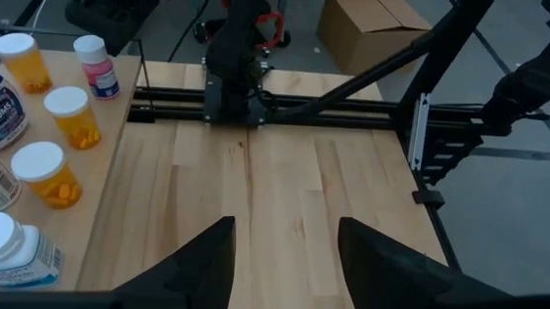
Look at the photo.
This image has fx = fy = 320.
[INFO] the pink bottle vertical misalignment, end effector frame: up by 2.9 in
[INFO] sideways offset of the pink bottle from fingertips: left by 9.0 in
